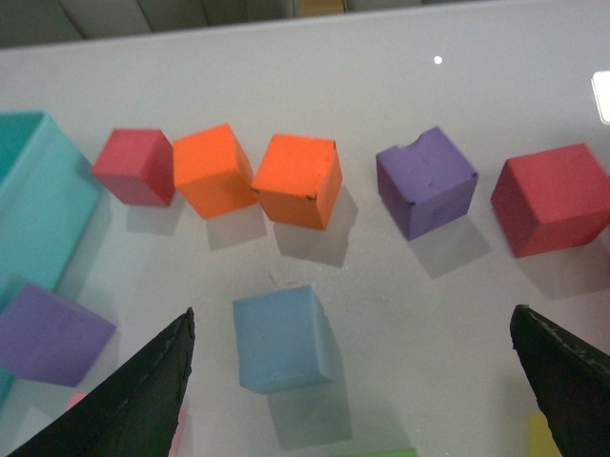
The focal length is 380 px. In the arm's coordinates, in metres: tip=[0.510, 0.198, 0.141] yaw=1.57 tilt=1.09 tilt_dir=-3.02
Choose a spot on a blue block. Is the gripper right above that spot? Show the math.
Blue block: at (282, 328)
Where the gripper would land: (380, 415)
Offset right in the picture ≈ -0.059 m
Offset up in the picture ≈ 0.048 m
Picture right, in the arm's axes = (cos(yaw), sin(yaw)) = (cos(1.57), sin(1.57)) = (0.001, 1.000)
Picture up, in the arm's axes = (-sin(yaw), cos(yaw)) = (-1.000, 0.001)
Move = offset right · picture right + offset up · picture up = -0.059 · (0.001, 1.000) + 0.048 · (-1.000, 0.001) = (-0.048, -0.059) m
New position = tip + move = (0.510, 0.198) + (-0.048, -0.059) = (0.462, 0.139) m
Distance to move = √((-0.048)² + (-0.059)²) = 0.076 m
Lined up (within 0.02 m)? 0.076 ≥ 0.02, so no
